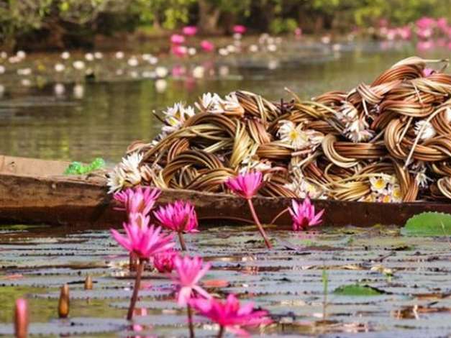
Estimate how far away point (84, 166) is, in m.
16.674
